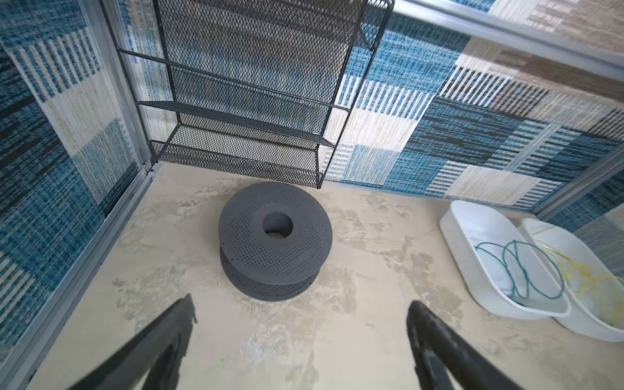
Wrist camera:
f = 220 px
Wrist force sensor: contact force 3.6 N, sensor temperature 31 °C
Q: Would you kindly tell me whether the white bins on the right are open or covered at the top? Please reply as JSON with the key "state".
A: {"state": "open"}
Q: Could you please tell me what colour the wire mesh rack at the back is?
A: The wire mesh rack is black.
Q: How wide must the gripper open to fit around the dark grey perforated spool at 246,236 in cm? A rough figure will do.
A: Maybe 19 centimeters.
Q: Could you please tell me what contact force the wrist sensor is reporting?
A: The wrist sensor is reporting a contact force of 3.6 N.
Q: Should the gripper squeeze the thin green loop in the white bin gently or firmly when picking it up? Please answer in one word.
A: Gently
